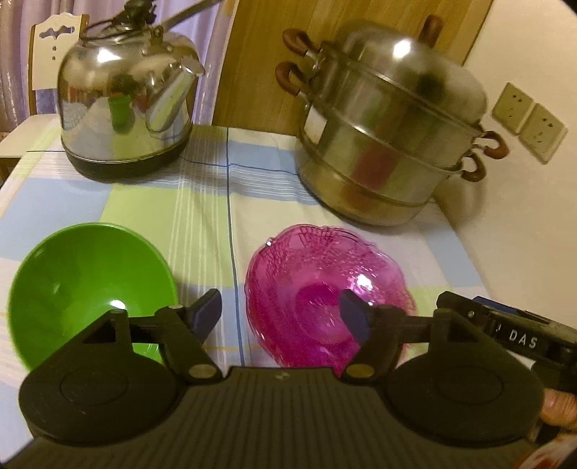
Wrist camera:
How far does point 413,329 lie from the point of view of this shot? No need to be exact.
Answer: 83 mm
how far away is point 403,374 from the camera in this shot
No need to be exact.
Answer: 55 mm
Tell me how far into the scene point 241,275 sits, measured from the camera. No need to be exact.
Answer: 304 mm
